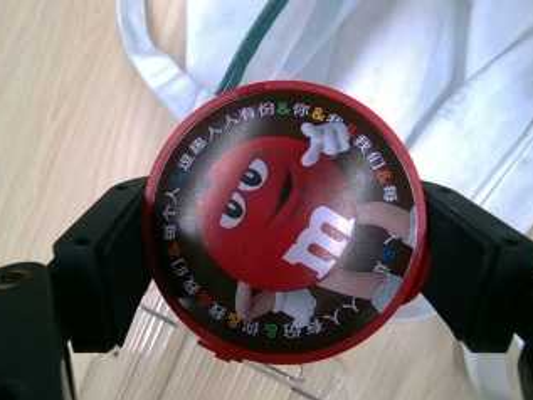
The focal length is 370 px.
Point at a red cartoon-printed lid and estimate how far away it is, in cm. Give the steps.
Location: (286, 219)
Endpoints: (145, 221), (424, 221)
Size in the image = 424 - 145 = 279 px
Physical size: about 6.0 cm
Distance from the camera = focal length * physical size / size in the image = 370 * 6.0 / 279 = 8.0 cm
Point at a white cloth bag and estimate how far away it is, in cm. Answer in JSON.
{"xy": [481, 73], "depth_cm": 23.7}
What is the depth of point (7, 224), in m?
0.32
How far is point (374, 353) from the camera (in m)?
0.27
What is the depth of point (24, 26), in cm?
32.2
